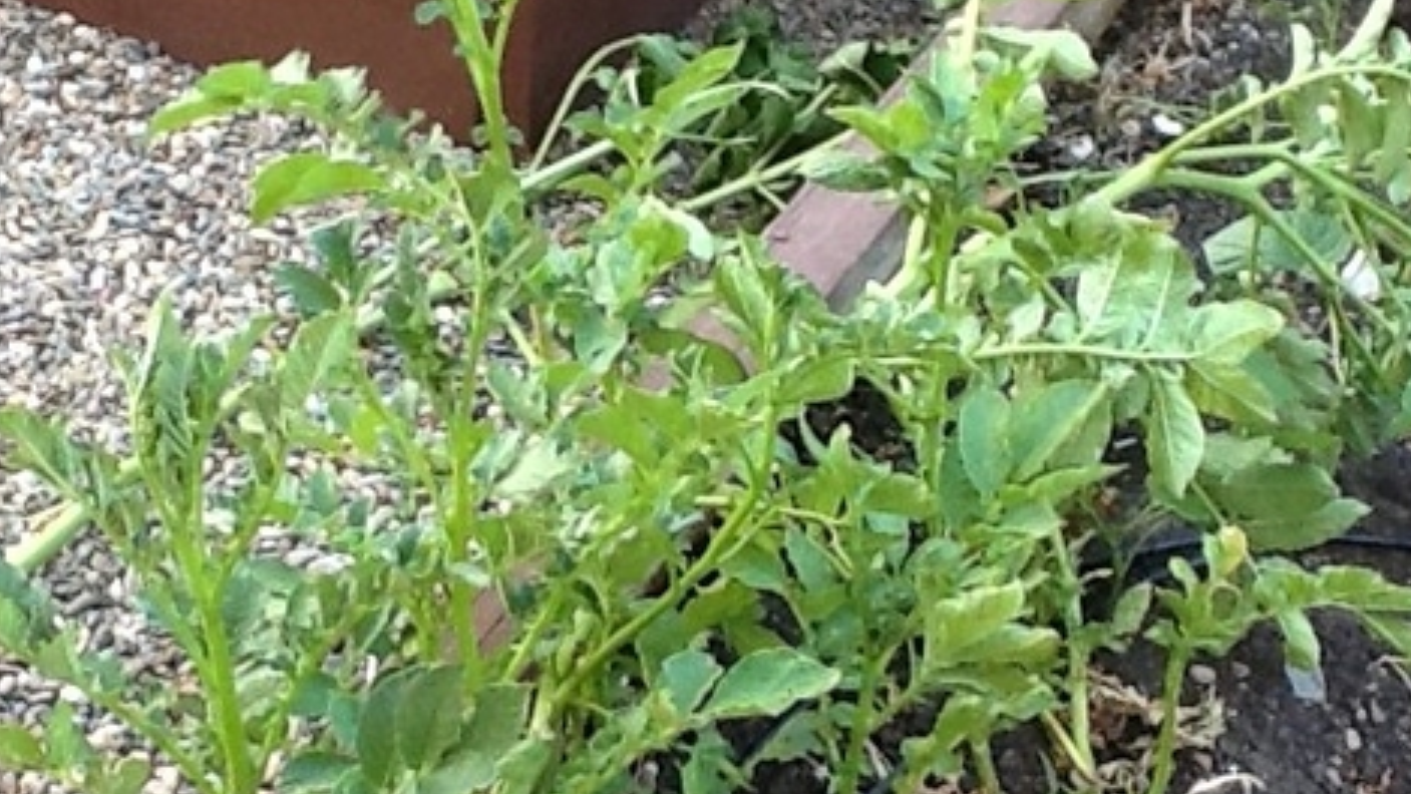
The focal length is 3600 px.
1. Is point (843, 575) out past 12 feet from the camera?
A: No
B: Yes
A: No
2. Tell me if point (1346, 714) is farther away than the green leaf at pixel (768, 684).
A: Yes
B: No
A: Yes
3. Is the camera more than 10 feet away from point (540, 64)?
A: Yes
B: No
B: No
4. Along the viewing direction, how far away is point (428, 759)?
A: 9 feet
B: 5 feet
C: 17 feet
B: 5 feet
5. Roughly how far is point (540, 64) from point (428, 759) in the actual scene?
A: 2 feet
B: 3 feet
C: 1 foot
B: 3 feet
